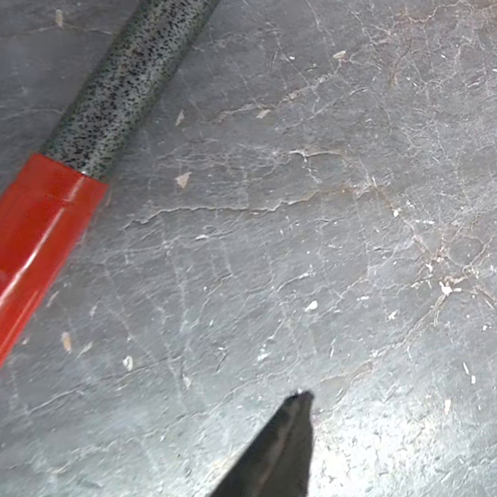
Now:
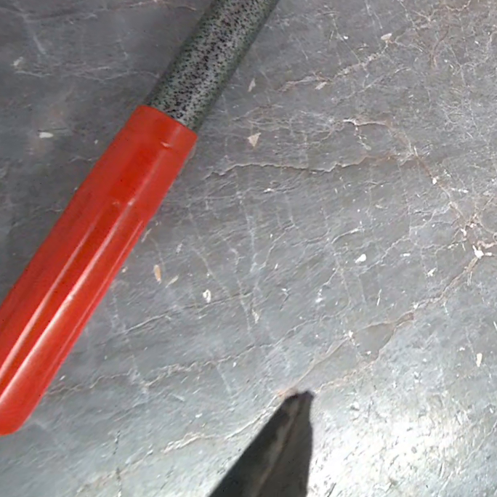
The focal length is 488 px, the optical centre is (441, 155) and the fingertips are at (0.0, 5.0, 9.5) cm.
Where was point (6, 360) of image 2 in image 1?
out of view
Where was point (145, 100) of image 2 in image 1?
[42, 147]
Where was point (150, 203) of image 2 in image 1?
[46, 269]
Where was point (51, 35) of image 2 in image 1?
out of view
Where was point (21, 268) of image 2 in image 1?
out of view
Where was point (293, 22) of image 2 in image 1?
[229, 43]
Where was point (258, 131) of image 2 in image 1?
[188, 169]
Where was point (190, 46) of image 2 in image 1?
[94, 82]
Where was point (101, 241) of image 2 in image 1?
out of view
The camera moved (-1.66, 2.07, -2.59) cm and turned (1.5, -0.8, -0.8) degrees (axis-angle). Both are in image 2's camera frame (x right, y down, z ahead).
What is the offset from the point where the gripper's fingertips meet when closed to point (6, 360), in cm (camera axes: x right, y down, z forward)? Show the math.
Same point in image 1: out of view, so can't triangulate
Depth ≈ 16.0 cm
Right of the camera ≈ -14.3 cm
Down from the camera ≈ 6.3 cm
Offset = (right, down, depth) − fingertips = (-14.3, 6.3, 16.0) − (0.0, 5.0, 9.5) = (-14.3, 1.3, 6.5) cm
If I closed now, would that point be between the fingertips? no
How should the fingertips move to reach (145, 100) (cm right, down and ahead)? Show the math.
Same point in image 1: (42, 147)
Lens distortion: small
With the camera's turn undone = (42, 147) rotated by (-1.5, 0.8, 0.8) degrees = (53, 154)
Parallax in x = 53 − 145 = -92 px
Pixels from centre = 53 − 441 = -388 px
Depth = (focal length × move right − pixels from centre × move ahead) / parallax = (488 × (-1.66) − (-388) × (-2.59)) / (-92) = (-810.08 − 1004.92) / (-92) = -1815 / (-92) = 19.7 cm
Right of the camera = (x − centre x) × depth / focal length = (145 − 441) × 19.7 / 488 = -11.9 cm
Down from the camera = (y − centre y) × depth / focal length = (100 − 155) × 19.7 / 488 = -2.2 cm
Offset = (right, down, depth) − fingertips = (-11.9, -2.2, 19.7) − (0.0, 5.0, 9.5) = (-11.9, -7.2, 10.2) cm
If I closed now, would that point be between the fingertips? no
